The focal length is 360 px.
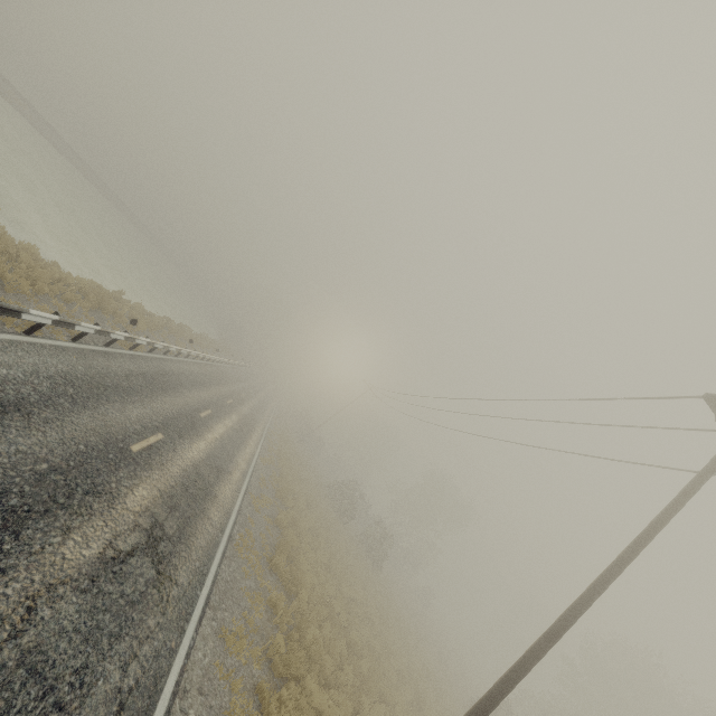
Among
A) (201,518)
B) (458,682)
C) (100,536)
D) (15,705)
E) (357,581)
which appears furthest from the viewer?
(458,682)

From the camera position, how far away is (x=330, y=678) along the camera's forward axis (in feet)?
35.4

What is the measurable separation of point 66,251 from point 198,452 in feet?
46.6

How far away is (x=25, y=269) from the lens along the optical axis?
11039 millimetres

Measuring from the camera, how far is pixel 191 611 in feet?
23.8

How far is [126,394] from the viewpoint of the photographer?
36.9 feet

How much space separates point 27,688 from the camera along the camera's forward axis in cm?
395

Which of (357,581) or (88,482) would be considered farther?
(357,581)

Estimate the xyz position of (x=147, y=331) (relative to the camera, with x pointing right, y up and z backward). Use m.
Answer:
(-11.48, 1.43, -19.48)

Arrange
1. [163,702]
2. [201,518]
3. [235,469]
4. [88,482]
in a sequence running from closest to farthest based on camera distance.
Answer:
1. [163,702]
2. [88,482]
3. [201,518]
4. [235,469]

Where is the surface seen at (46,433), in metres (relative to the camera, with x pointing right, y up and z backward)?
(-5.99, -1.45, -6.89)

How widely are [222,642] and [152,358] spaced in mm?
12477

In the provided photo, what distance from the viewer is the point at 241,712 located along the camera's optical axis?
22.2 feet

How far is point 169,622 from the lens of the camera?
21.3 ft

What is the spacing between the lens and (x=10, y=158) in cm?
2164

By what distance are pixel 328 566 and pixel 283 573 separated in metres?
6.04

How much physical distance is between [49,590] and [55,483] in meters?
1.96

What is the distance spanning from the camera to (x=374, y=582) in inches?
1029

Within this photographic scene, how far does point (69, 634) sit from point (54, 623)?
0.27 metres

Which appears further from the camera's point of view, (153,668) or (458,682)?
(458,682)

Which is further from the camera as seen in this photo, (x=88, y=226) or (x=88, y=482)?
(x=88, y=226)

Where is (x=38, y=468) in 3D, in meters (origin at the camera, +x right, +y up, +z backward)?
(-5.47, -1.89, -6.13)
